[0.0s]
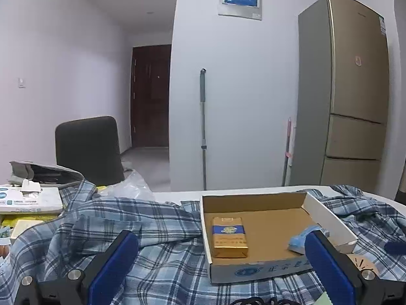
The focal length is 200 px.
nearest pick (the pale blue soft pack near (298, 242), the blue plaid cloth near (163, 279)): blue plaid cloth
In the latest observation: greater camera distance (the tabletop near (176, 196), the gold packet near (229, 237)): tabletop
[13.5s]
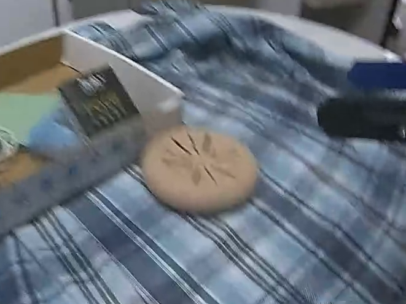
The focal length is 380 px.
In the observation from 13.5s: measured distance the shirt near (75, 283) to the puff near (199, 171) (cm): 11.0
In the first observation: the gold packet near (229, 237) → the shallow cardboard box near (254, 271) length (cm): 7.8
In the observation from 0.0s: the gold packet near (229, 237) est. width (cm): 5.2
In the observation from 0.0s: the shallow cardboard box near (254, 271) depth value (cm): 23.3
